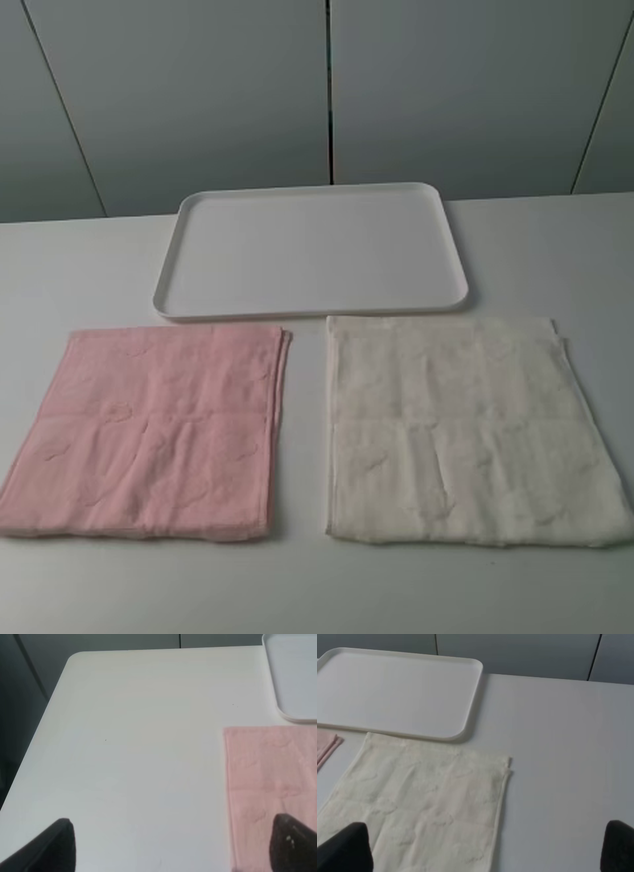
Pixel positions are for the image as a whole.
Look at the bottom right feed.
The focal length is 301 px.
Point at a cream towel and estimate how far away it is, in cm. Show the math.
Pixel: (426, 803)
Edge pixels: (329, 795), (498, 822)
Span in the image = √((498 − 329)² + (822 − 795)²) = 171 px
Real span ≈ 24.9 cm
Distance = focal length × real span / span in the image = 301 × 24.9 / 171 = 43.8 cm
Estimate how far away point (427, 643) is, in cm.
79.0
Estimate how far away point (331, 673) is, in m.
0.665
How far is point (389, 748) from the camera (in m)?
0.512
